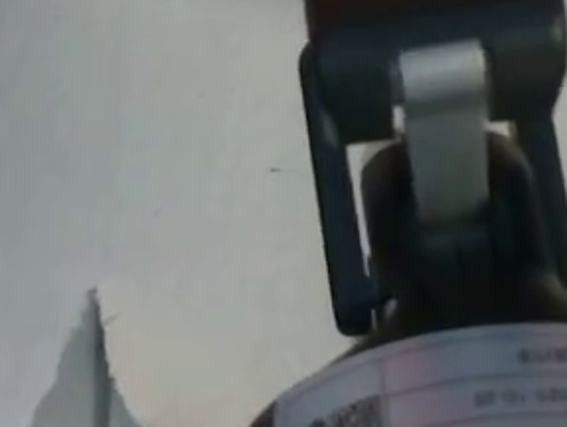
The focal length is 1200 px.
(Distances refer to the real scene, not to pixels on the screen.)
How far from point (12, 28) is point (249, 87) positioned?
0.335 feet

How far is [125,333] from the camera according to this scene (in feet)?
1.88

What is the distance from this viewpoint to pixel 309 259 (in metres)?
0.58

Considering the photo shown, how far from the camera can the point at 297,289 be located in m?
0.59

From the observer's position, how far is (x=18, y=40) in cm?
44.3

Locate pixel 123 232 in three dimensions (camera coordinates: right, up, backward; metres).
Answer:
(-0.071, -0.008, -0.530)

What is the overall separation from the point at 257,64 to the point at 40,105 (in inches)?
3.47

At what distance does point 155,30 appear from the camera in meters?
0.46

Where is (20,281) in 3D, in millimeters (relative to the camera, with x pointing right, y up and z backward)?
(-117, -30, -535)

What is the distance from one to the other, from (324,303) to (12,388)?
0.16 metres

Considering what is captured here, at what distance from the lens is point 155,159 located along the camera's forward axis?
50.4 cm

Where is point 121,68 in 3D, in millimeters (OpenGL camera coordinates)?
(-63, 57, -465)

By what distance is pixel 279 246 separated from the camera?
566 mm

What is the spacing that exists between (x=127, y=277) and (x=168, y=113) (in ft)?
0.32

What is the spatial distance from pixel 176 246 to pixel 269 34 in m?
0.12

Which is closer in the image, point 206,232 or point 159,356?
point 206,232

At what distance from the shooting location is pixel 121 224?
0.53m

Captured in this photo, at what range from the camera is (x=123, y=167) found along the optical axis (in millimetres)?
502

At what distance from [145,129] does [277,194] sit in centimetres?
7.8
